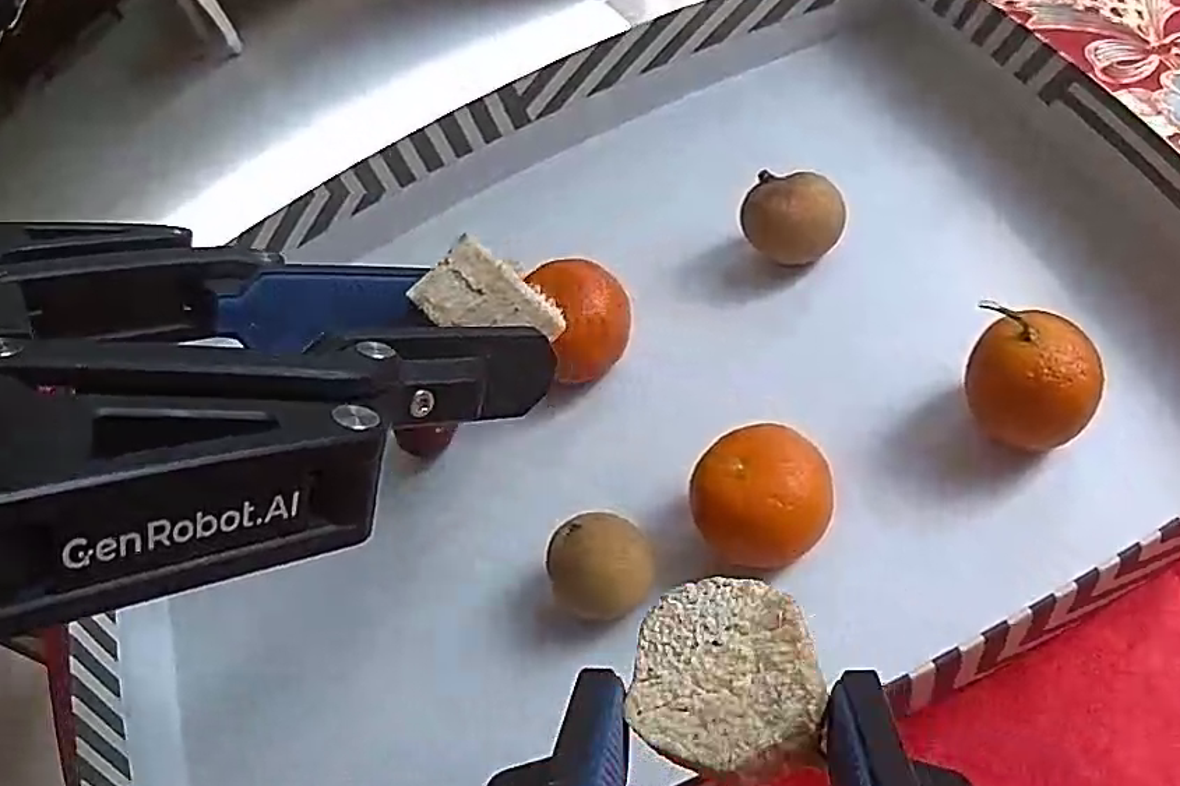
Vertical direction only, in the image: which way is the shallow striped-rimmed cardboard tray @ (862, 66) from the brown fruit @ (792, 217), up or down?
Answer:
Up.
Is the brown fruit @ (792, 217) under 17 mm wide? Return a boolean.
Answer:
False
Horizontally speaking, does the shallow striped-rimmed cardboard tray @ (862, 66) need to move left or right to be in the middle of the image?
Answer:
Left.
